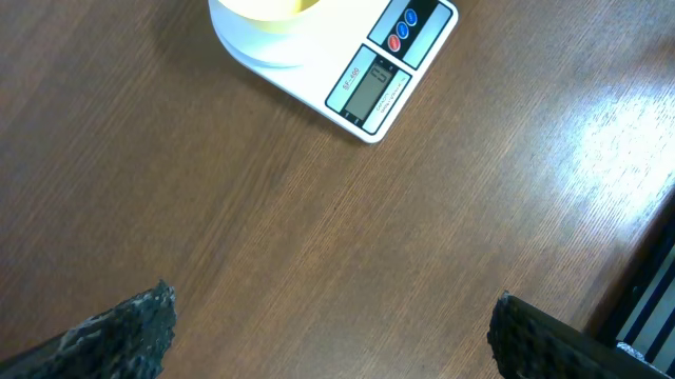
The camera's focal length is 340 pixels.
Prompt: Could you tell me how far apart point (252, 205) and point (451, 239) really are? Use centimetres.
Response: 19.2 cm

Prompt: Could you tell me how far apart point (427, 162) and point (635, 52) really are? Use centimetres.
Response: 22.2 cm

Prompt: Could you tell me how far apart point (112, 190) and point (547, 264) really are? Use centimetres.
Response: 42.8 cm

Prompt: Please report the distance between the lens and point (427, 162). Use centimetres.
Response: 32.6 cm

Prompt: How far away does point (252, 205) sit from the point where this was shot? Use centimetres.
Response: 33.3 cm

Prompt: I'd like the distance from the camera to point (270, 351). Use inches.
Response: 12.7 in

